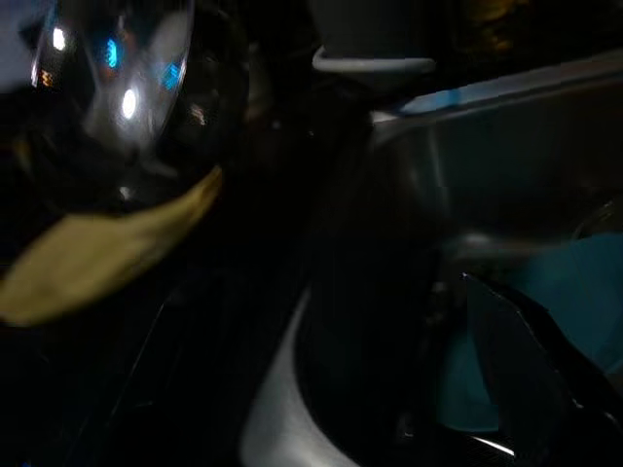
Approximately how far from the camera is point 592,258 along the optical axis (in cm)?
34.9

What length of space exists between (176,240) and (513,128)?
344 mm

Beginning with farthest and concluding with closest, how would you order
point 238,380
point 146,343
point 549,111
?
point 549,111, point 238,380, point 146,343

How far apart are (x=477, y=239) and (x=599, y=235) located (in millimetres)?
139

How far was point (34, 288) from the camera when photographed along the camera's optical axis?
0.306 metres

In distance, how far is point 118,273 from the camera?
0.289 metres

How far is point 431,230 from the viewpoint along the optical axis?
47.2 cm

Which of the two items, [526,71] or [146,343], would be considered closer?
[146,343]

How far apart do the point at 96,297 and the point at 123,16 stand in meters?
0.197

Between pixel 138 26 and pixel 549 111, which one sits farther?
pixel 549 111

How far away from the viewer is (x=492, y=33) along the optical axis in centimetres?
42.0

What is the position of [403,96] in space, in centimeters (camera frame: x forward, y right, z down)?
(43.8, 10.7, -14.5)

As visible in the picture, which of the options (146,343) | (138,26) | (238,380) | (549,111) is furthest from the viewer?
(549,111)

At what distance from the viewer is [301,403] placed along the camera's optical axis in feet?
0.677

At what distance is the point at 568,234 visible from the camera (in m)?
0.443

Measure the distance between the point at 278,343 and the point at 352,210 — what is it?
0.156 metres

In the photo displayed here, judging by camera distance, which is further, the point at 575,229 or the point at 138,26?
the point at 575,229

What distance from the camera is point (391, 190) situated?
41.8cm

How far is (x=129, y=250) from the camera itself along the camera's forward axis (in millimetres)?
293

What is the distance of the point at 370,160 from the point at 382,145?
25 mm

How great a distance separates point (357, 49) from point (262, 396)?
0.349 m

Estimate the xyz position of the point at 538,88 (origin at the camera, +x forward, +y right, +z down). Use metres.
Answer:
(0.380, 0.225, -0.134)

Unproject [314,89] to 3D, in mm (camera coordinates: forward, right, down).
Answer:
(544, 10, -190)
